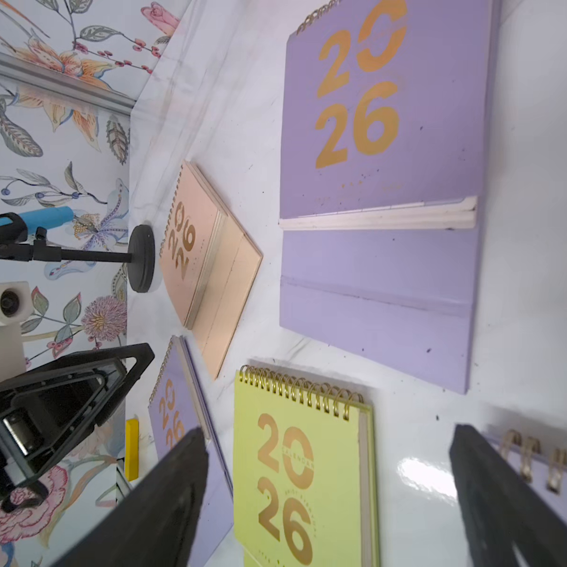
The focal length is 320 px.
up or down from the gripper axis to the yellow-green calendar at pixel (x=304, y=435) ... Down.
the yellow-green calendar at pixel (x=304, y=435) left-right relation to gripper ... Left.
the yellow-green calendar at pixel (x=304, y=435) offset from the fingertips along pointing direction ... 8.3 centimeters.
